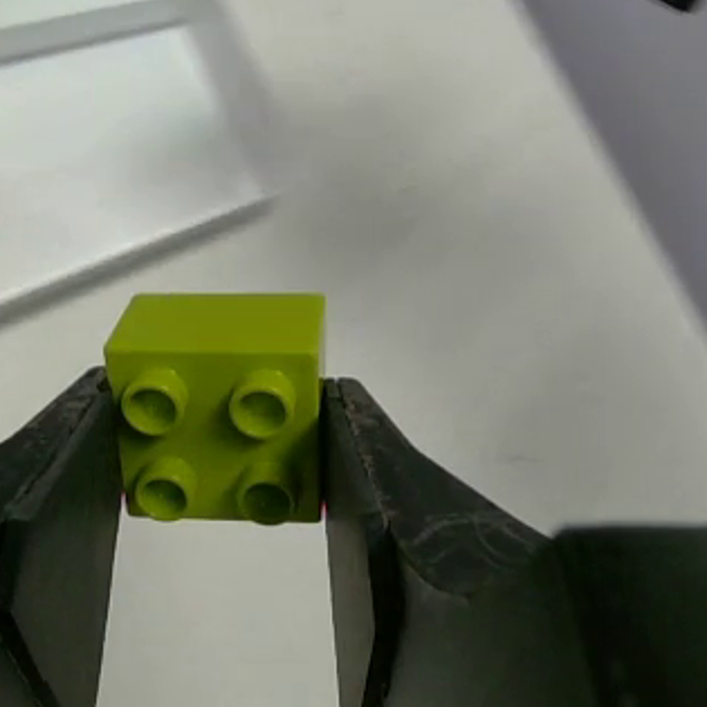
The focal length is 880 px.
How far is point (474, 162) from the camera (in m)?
0.538
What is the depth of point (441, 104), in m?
0.534
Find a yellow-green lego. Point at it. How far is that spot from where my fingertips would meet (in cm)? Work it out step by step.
Where the fingertips would meet: at (225, 395), depth ~ 14.9 cm
Yellow-green lego: at (216, 407), depth ~ 13.1 cm
Forward = object depth - fingertip depth = 13.1 - 14.9 = -1.8 cm
Right of the fingertips ~ -0.1 cm
Down from the fingertips ~ 0.0 cm
Total distance = sqrt(forward**2 + right**2 + down**2) = sqrt((-1.8)**2 + (-0.1)**2 + 0.0**2) = 1.8 cm
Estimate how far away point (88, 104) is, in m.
0.396
